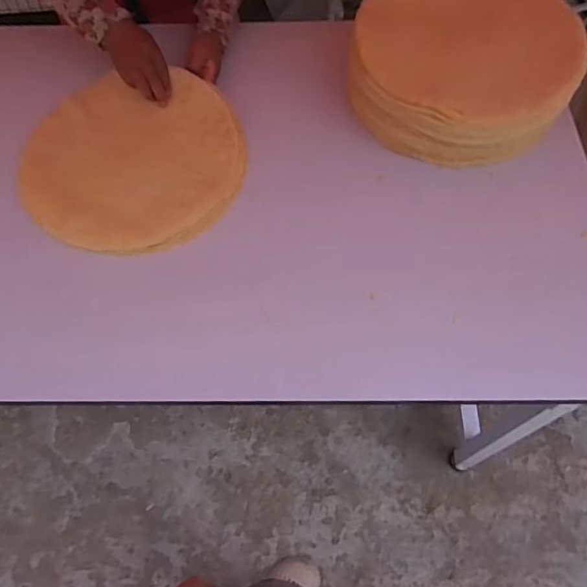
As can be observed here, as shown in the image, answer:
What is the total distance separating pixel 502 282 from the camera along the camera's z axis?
0.76 meters

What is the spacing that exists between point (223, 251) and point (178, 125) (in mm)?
265

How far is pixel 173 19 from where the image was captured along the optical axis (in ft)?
3.59

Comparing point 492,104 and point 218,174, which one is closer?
point 492,104

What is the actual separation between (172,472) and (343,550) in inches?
18.88

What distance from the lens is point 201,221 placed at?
2.657ft

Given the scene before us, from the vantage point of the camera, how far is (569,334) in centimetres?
72.5

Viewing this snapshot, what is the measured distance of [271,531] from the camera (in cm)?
126.7

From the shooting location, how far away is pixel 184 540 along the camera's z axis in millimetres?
1291

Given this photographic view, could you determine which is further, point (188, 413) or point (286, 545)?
point (188, 413)

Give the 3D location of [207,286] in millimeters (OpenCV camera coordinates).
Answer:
(-130, -11, 764)

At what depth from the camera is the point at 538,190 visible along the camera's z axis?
2.719 feet

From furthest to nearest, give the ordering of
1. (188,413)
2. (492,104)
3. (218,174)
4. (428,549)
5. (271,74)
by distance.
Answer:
(188,413)
(428,549)
(271,74)
(218,174)
(492,104)

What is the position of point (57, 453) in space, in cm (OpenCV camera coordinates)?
(-63.0, 42.8, 135.9)

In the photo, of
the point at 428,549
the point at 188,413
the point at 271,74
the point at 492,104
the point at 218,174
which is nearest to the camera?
the point at 492,104

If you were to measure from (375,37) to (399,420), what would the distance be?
0.95 m

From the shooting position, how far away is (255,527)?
1272 mm

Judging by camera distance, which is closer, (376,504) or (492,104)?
(492,104)

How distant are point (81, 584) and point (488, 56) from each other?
1420 millimetres

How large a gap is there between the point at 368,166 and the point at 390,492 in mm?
851

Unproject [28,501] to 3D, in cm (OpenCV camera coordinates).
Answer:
(-68.3, 53.7, 131.4)

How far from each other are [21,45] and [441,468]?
136.6cm

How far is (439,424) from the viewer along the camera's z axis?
1.36 m
